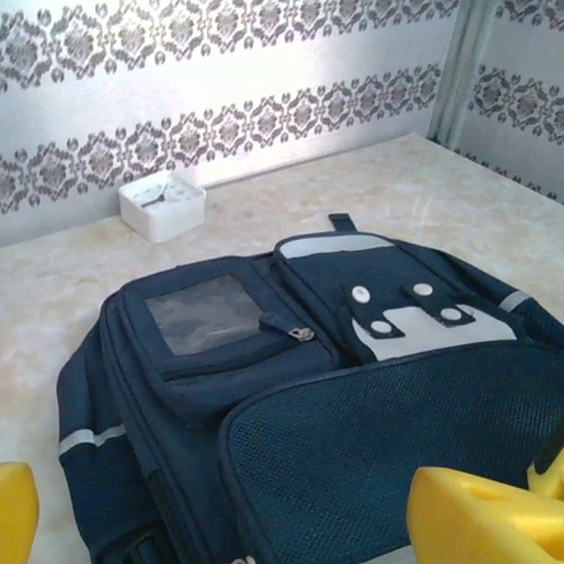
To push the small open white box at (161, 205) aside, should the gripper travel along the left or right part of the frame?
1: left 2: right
1
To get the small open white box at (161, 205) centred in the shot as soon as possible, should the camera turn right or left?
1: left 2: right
1
